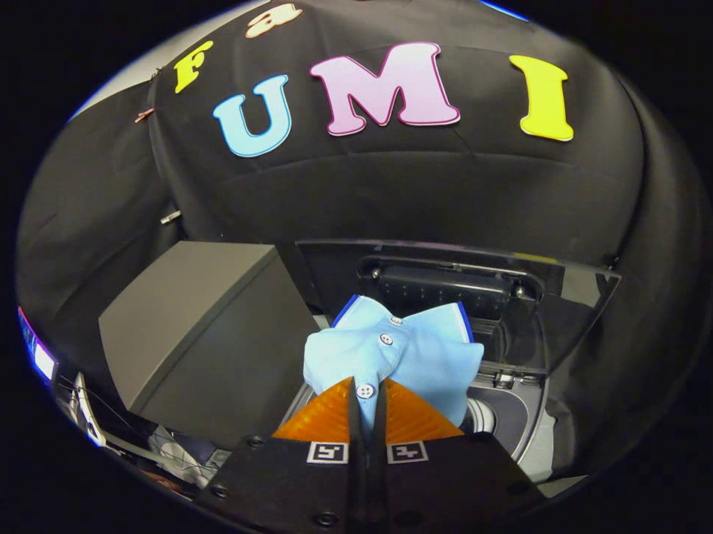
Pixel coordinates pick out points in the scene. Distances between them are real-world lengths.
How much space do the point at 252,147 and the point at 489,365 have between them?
946mm

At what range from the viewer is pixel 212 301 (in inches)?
9.97

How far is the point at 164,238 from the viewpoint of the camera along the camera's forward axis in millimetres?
909

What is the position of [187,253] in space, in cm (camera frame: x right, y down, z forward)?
(-33.8, -3.5, 40.1)

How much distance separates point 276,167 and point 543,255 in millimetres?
955

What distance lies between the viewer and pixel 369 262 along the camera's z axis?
26.2 centimetres

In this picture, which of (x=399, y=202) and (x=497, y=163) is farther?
(x=399, y=202)

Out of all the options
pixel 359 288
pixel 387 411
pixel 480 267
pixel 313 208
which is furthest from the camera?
pixel 313 208

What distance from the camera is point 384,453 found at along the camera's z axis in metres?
0.062

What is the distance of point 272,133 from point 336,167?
0.265m

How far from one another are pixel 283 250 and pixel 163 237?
0.646 meters

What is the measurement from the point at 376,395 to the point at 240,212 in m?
1.013

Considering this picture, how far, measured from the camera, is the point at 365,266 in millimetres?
268

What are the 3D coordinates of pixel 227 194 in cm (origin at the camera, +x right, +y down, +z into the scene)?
(-53.6, -34.7, 87.0)

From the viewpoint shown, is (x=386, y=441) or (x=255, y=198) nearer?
(x=386, y=441)

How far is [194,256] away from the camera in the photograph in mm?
377

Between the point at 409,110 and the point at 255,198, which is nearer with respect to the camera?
the point at 409,110

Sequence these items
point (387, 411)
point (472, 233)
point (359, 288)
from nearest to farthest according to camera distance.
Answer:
point (387, 411), point (359, 288), point (472, 233)

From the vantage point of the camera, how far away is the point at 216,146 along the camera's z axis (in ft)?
2.345

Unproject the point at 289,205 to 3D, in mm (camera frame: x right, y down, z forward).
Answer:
(-245, -258, 835)

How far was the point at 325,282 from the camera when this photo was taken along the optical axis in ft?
1.062

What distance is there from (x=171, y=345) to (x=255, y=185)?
2.535 ft

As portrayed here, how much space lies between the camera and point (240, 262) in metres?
0.314
